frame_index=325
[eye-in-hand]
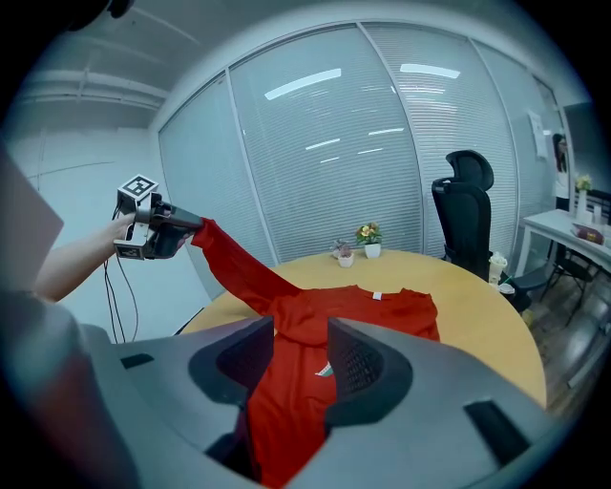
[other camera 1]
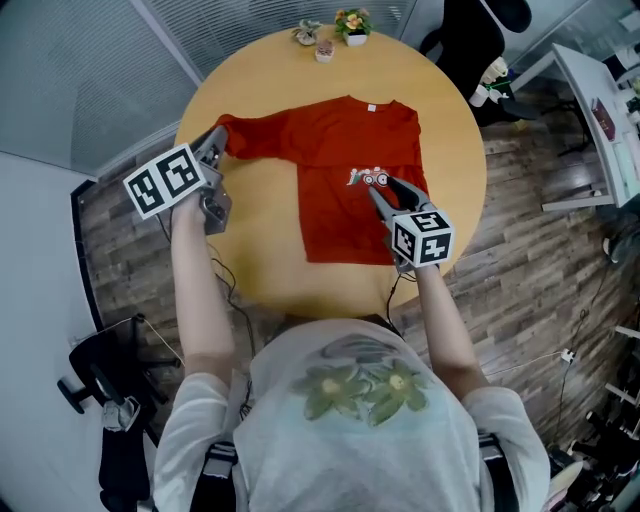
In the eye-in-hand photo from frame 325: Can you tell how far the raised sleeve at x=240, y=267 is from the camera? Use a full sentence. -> In camera coordinates, the raised sleeve at x=240, y=267 has a depth of 0.339 m.
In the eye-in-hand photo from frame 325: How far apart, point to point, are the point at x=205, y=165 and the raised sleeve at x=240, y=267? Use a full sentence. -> The segment joining the point at x=205, y=165 and the raised sleeve at x=240, y=267 has a length of 1.144 m.
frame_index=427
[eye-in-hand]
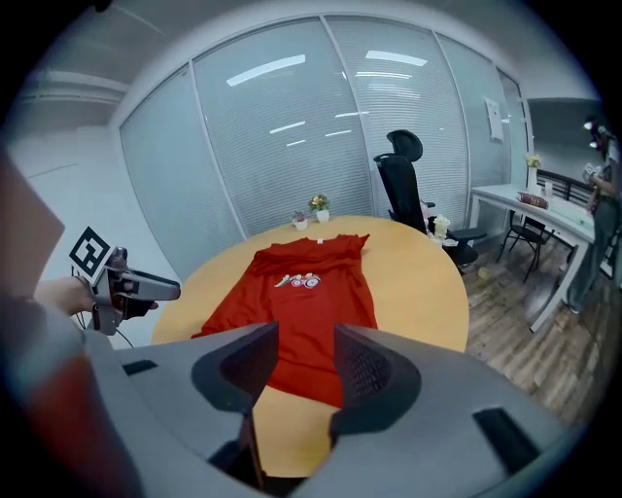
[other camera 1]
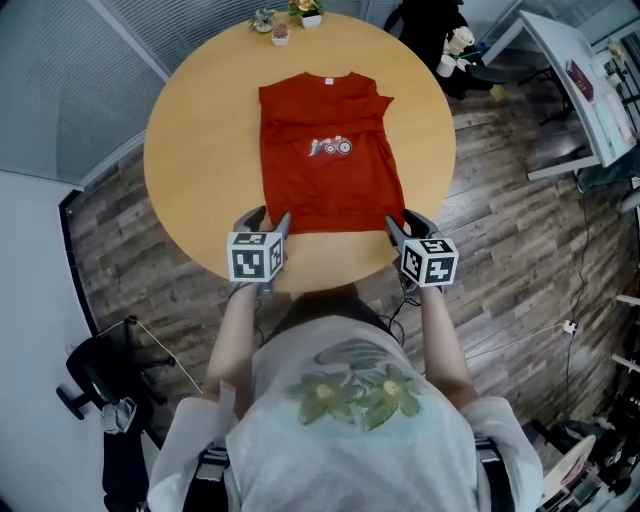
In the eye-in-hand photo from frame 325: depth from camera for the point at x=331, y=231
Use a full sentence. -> The camera sees the point at x=331, y=231 at a depth of 0.948 m.
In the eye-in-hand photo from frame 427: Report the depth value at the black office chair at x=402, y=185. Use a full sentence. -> The camera's distance to the black office chair at x=402, y=185 comes out to 0.602 m.
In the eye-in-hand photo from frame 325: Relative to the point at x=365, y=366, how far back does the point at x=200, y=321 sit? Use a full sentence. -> Measured from the camera, the point at x=200, y=321 sits behind the point at x=365, y=366 by 0.362 m.
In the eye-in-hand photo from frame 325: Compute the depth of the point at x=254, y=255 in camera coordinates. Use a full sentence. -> Relative to the camera, the point at x=254, y=255 sits at a depth of 1.139 m.
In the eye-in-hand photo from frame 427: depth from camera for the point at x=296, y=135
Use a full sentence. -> The point at x=296, y=135 has a depth from the camera of 0.844 m.
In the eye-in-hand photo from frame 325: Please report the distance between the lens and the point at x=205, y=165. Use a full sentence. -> The camera's distance to the point at x=205, y=165 comes out to 0.959 m.
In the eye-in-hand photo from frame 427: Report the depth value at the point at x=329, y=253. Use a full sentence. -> Measured from the camera, the point at x=329, y=253 is 0.399 m away.
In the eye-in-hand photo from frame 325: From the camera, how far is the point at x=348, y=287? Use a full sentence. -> From where the picture was taken, the point at x=348, y=287 is about 0.427 m away.
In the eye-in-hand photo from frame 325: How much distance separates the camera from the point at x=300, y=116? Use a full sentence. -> The depth at the point at x=300, y=116 is 0.724 m.
